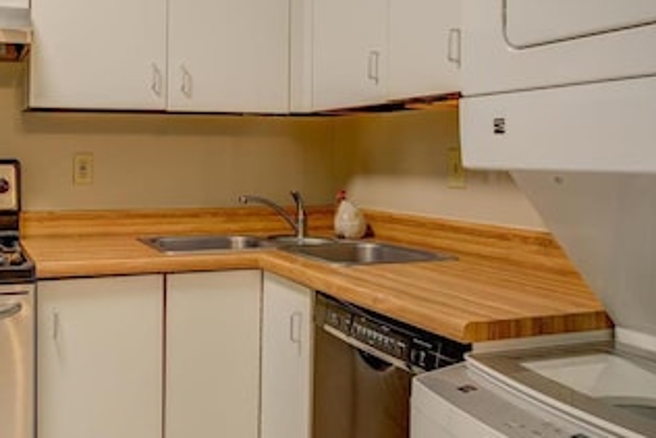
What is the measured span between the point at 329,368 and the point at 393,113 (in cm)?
110

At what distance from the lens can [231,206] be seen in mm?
2645

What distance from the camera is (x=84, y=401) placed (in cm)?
181

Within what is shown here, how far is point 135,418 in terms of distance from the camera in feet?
6.20

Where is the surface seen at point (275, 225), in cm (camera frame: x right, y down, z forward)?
(-22, 2, 272)

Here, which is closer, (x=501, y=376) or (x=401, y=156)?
(x=501, y=376)

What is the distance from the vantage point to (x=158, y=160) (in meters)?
2.49

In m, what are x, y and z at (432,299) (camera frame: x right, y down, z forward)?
(0.20, 0.16, 1.46)

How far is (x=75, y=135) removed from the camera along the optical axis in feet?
7.59

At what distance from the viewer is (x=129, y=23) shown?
2.07 metres

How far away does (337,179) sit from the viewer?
285 centimetres

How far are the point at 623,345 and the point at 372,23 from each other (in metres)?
1.10

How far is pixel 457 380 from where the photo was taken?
1.22m

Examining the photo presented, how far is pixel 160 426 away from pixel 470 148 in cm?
124

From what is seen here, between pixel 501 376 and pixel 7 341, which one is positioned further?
pixel 7 341

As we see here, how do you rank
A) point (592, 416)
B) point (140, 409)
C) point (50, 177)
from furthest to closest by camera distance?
1. point (50, 177)
2. point (140, 409)
3. point (592, 416)

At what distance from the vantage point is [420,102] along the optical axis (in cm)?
194

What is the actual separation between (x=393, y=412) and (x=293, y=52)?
1366mm

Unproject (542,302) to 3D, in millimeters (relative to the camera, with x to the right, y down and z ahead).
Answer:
(427, 166, 1513)

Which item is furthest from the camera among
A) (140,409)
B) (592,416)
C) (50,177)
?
(50,177)

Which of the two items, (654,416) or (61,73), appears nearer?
(654,416)

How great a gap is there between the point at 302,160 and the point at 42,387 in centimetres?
141

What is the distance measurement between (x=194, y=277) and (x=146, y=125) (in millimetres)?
792
